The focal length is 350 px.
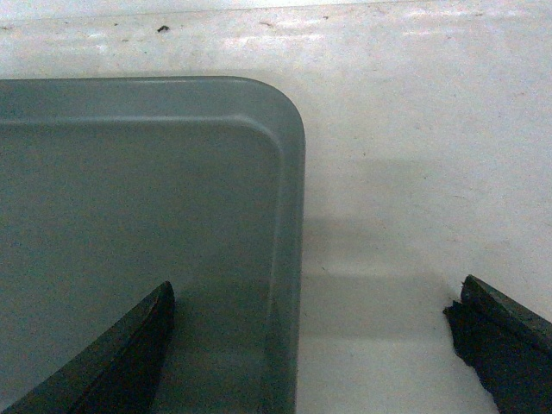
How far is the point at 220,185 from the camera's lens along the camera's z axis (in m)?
0.12

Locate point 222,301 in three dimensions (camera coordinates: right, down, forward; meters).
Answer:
(-0.018, 0.027, 0.104)

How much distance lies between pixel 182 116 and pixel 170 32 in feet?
0.27

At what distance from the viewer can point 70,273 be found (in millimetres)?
111

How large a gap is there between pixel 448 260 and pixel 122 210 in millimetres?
111

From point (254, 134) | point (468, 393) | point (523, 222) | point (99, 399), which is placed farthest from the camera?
point (254, 134)

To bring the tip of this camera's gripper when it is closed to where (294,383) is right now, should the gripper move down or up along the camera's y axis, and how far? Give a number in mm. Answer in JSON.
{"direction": "down", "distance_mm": 21}

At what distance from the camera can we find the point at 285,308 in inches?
3.80

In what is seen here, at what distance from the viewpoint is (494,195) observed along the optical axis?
0.12 m

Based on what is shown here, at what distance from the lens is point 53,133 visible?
151mm

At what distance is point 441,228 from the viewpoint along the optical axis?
0.12 meters

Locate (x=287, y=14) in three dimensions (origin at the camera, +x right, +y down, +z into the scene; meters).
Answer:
(0.003, -0.112, 0.194)

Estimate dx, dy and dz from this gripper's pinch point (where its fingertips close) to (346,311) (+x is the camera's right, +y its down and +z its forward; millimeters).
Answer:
(10, 6, 1)

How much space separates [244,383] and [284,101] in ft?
0.33

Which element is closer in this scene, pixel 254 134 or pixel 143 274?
pixel 143 274

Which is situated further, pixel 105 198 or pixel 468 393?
pixel 105 198

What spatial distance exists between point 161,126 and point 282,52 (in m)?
0.08

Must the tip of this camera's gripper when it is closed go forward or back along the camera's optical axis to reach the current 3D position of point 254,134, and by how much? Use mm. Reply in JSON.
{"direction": "forward", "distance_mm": 39}

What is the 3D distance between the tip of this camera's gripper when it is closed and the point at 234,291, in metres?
0.02

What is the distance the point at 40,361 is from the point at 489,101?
7.45 inches

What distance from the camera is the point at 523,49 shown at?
16.3 cm

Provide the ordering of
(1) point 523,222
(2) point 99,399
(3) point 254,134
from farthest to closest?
(3) point 254,134 → (1) point 523,222 → (2) point 99,399

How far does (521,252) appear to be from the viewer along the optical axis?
0.11 meters

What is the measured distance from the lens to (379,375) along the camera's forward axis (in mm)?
93

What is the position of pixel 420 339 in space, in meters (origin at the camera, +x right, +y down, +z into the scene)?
(0.039, 0.036, 0.098)

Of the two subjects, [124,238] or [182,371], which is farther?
[124,238]

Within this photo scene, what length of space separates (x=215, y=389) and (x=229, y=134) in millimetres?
92
